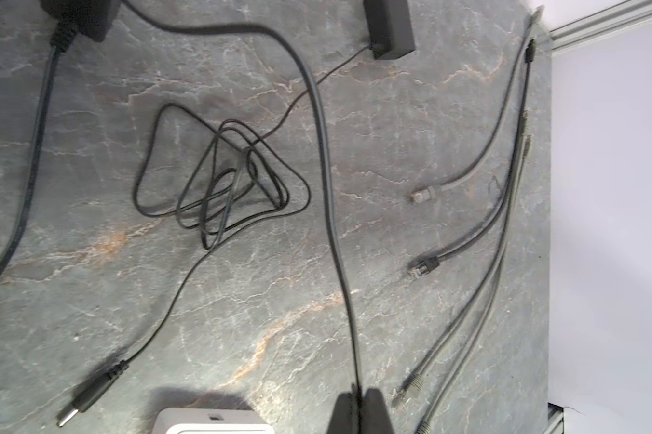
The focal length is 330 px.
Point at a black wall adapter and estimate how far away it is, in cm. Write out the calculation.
Position in the image: (386, 3)
Opposite edges: (367, 21), (409, 14)
Apparent size = √((409 - 367)² + (21 - 14)²) = 43 px
Physical size ≈ 3.9 cm
Distance from the camera = focal length · physical size / apparent size = 330 · 3.9 / 43 = 29.9 cm
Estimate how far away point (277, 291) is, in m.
0.241
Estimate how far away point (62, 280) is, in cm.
16.2
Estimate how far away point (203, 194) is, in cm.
20.6
